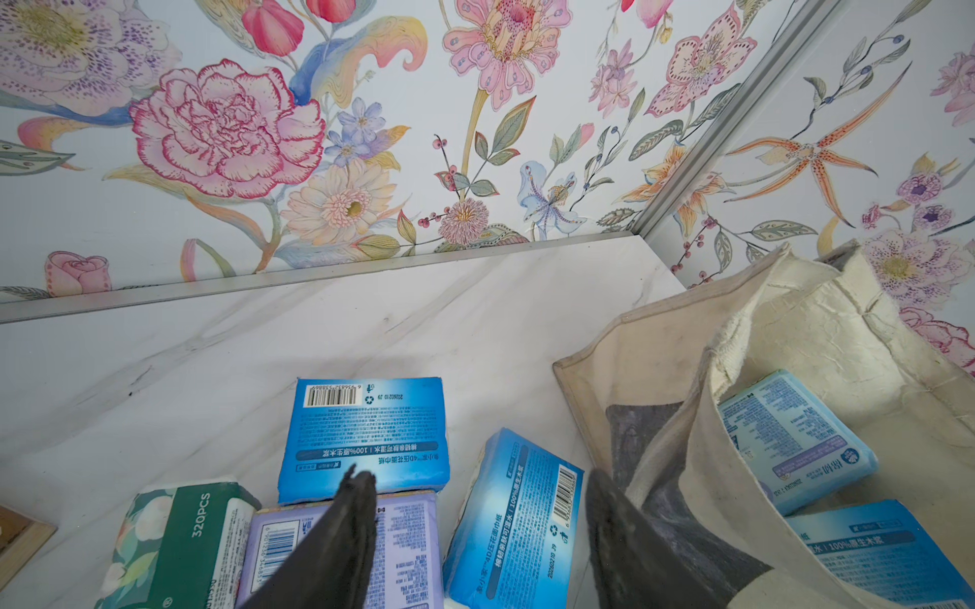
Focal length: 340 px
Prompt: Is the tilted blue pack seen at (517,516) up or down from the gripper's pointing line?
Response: down

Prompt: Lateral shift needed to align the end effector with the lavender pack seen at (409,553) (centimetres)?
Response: 6 cm left

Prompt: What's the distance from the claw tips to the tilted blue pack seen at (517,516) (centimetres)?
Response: approx. 23 cm

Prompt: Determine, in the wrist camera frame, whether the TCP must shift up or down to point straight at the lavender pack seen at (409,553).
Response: down

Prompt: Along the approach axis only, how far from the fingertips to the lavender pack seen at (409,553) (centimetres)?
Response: approx. 9 cm

